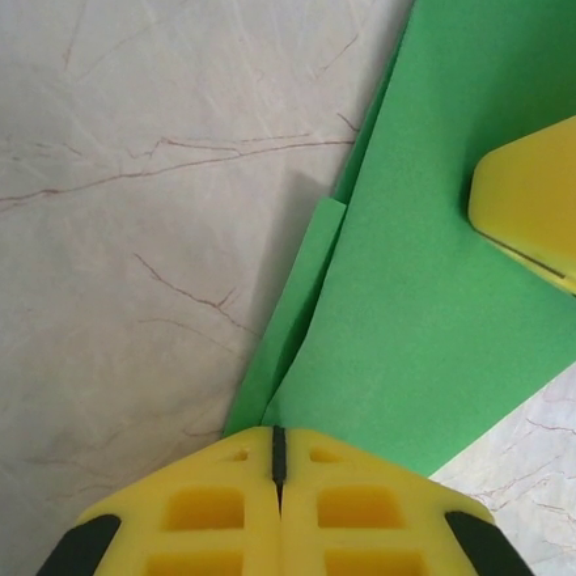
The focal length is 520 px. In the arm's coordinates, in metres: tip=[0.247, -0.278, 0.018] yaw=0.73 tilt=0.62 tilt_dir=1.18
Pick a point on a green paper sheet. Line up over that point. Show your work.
Green paper sheet: pixel (432, 337)
Where the gripper would land: (270, 450)
Offset right in the image ~ 0.039 m
Offset up in the image ~ 0.016 m
Image right, in the arm's axes = (cos(yaw), sin(yaw)) = (cos(0.73), sin(0.73)) = (0.745, 0.667)
Image up, in the arm's axes = (-sin(yaw), cos(yaw)) = (-0.667, 0.745)
Move = offset right * image right + offset up * image up = 0.039 * (0.745, 0.667) + 0.016 * (-0.667, 0.745) = (0.018, 0.038) m
Goal = tip + move = (0.247, -0.278) + (0.018, 0.038) = (0.265, -0.240) m
Distance to move = sqrt(0.018**2 + 0.038**2) = 0.042 m
Lined up before moving (within 0.02 m)? 0.042 >= 0.02, so no
